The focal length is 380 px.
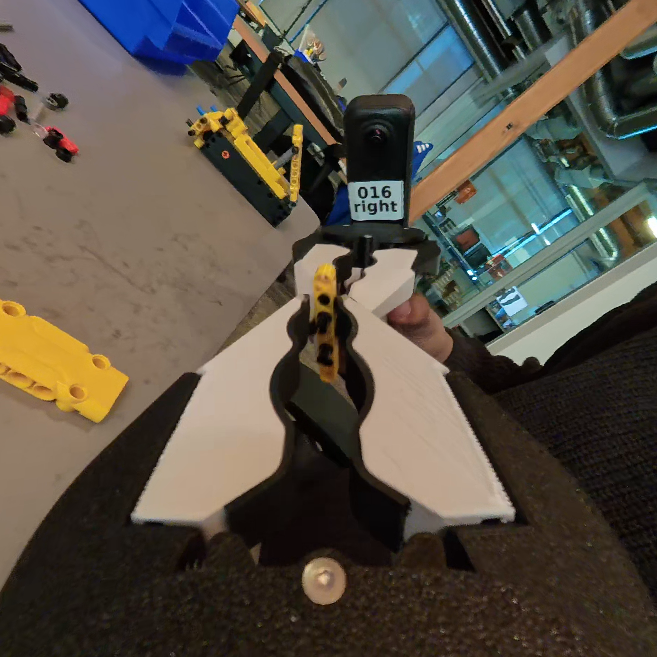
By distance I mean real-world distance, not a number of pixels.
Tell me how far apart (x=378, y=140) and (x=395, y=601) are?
257 mm

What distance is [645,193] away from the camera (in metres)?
3.297

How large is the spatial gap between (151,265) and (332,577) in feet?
0.677

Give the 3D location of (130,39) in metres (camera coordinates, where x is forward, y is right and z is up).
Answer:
(0.388, -0.198, 0.289)

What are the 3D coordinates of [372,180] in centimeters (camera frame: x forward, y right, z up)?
(27.0, 3.0, 10.3)

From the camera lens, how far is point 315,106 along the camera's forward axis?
1545mm

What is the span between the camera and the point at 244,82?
157.37 inches

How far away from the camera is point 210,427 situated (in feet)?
0.260

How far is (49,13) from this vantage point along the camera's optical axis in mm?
310

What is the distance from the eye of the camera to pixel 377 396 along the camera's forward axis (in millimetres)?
88

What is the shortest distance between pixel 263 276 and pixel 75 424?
0.212m

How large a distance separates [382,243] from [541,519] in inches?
8.08

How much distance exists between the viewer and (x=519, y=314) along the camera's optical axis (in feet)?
14.838

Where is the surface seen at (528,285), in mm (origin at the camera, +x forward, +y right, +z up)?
(4484, 2337, 498)

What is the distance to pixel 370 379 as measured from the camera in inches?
3.71

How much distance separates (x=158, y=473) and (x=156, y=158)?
30.3 cm

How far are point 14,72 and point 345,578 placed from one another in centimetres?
30.5

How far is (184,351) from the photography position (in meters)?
0.197
